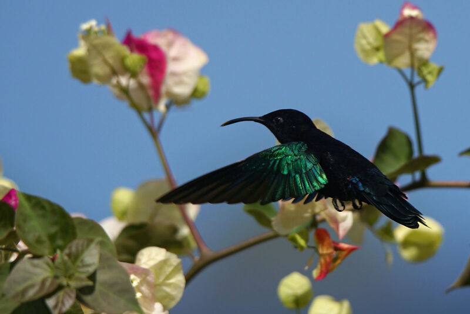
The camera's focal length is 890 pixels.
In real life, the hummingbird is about 10.4 cm long.
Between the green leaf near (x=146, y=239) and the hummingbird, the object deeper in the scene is the green leaf.
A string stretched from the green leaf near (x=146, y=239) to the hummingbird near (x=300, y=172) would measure 16.7 cm.
